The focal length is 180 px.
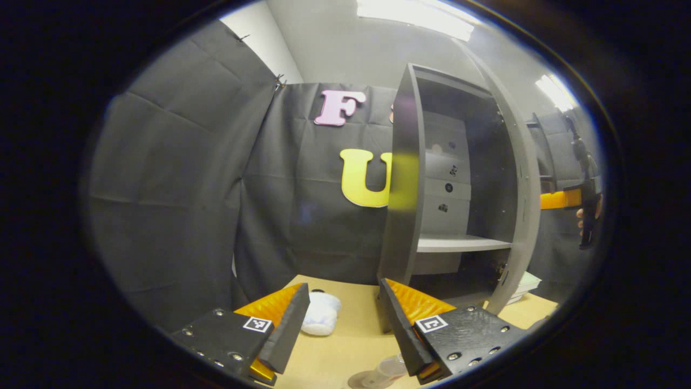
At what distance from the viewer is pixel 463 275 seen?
52.1 cm

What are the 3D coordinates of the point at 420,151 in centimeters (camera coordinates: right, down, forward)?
(17.7, -11.9, 35.9)

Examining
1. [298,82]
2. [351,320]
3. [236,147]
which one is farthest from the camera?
[298,82]

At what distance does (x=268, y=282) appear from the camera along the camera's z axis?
2.632ft

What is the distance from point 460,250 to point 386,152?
0.70 meters

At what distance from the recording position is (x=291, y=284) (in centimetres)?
68.7

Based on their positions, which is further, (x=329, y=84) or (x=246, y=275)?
(x=329, y=84)

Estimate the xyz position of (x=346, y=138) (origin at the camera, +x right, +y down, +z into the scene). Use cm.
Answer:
(1.2, -37.1, 91.6)

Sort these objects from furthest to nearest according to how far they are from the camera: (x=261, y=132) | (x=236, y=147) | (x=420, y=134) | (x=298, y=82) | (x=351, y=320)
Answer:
(x=298, y=82) → (x=261, y=132) → (x=236, y=147) → (x=351, y=320) → (x=420, y=134)

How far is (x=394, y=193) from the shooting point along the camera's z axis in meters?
0.59

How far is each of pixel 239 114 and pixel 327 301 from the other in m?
1.07

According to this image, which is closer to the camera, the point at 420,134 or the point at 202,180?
the point at 420,134

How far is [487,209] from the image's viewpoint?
0.50 metres

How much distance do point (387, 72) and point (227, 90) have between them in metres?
2.17

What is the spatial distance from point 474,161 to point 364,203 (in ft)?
1.92

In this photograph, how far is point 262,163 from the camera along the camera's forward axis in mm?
853

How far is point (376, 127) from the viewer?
934mm

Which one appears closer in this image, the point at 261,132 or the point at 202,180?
the point at 202,180

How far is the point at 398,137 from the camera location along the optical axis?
0.58m

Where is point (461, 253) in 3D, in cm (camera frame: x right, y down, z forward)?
(50.9, 27.8, 58.3)

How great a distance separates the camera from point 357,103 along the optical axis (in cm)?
97.6

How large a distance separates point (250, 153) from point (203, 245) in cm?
62.2

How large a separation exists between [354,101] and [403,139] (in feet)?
2.24
